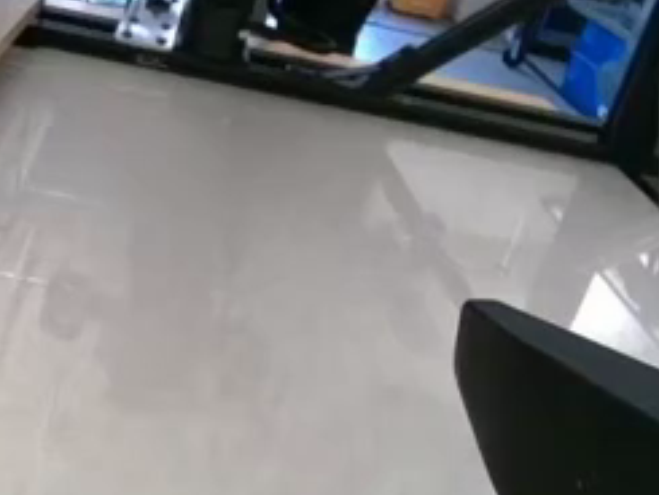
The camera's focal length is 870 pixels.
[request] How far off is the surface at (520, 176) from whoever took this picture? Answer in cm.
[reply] Looks like 72.1 cm.
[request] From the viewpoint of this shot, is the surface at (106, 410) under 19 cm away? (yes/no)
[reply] No
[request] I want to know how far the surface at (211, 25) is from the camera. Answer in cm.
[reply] I'd say 72.1 cm.
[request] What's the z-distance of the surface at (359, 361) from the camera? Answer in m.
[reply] Somewhere near 0.431 m.
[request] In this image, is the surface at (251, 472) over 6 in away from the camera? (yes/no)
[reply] Yes
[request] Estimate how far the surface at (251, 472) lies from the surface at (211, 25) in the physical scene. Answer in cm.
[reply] I get 47.3 cm.
